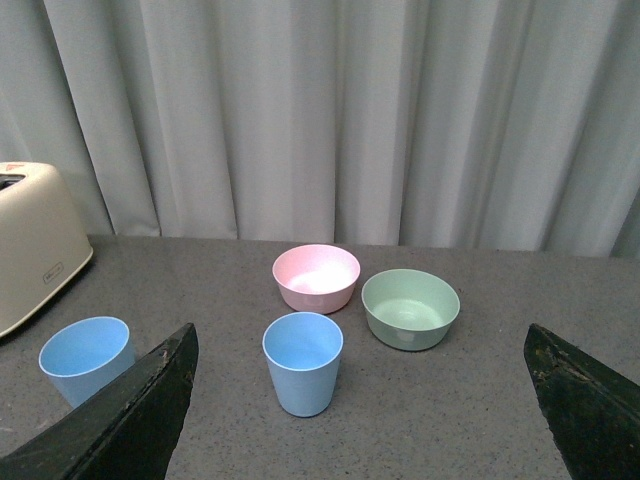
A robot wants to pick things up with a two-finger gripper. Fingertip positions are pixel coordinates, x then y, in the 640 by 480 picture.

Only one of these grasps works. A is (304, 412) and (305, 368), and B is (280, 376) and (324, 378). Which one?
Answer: A

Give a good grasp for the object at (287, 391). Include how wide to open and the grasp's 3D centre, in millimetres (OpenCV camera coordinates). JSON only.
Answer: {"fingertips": [[256, 381], [346, 386]], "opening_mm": 84, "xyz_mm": [-18, 130, 370]}

